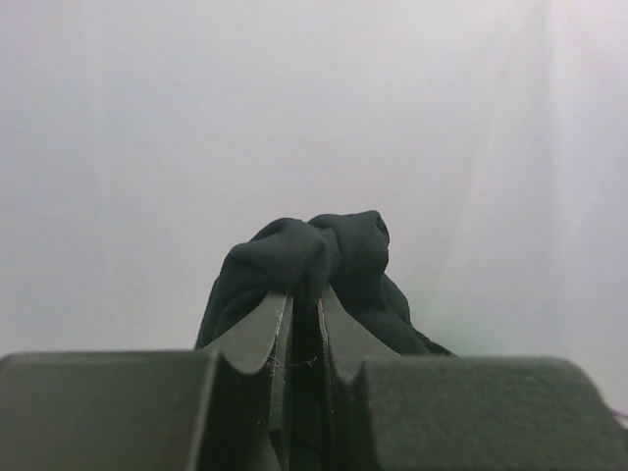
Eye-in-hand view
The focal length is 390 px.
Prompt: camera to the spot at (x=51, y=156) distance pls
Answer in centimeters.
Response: approx. 45.0 cm

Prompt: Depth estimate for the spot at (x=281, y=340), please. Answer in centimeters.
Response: approx. 9.4 cm

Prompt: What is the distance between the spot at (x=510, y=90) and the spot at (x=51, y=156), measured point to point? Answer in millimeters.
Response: approx. 853 mm

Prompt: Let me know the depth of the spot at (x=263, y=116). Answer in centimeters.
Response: approx. 56.3 cm

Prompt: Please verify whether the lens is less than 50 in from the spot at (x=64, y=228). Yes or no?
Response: yes

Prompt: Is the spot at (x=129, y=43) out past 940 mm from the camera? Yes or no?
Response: no

